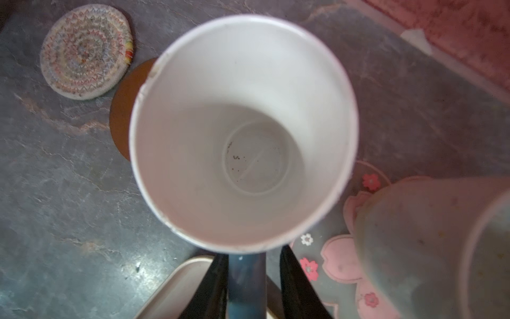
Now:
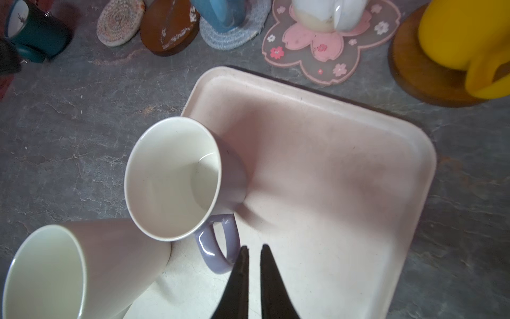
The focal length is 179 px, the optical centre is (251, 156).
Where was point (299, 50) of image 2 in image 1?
[340, 284]
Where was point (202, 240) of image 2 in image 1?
out of view
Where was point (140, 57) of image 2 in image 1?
[103, 140]
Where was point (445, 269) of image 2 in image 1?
out of view
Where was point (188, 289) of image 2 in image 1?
out of view
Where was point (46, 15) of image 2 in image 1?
out of view
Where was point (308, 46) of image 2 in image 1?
[354, 285]
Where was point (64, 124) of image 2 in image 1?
out of view
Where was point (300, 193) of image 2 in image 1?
out of view
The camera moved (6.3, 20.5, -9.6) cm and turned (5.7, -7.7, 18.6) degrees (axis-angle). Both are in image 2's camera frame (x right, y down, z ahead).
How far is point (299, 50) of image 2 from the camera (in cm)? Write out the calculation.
Match in image 1: (340, 284)
Lens distortion: small, but non-square pixels can throw off triangulation
Depth by eye ≈ 22.3 cm
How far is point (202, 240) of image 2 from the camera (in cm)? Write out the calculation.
Match in image 1: out of view, so can't triangulate
Depth by eye ≈ 13.2 cm
